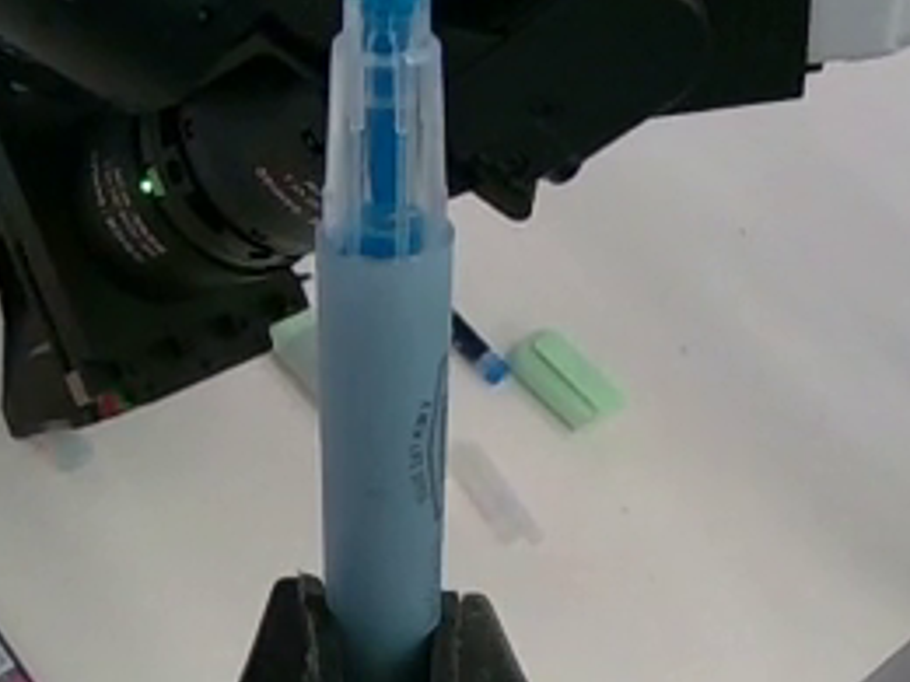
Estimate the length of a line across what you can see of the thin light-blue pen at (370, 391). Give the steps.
Real size ~ 1.0 cm
Opposite edges: (320, 391), (446, 391)
Size in the image = 446 - 320 = 126 px
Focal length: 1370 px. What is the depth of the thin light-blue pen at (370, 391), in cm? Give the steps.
Distance from the camera = focal length * real size / size in the image = 1370 * 1.0 / 126 = 10.9 cm
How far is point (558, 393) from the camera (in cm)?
52.5
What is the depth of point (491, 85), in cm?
25.1
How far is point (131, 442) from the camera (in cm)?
45.3
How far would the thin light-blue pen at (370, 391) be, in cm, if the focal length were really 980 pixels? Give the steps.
Distance from the camera = focal length * real size / size in the image = 980 * 1.0 / 126 = 7.8 cm
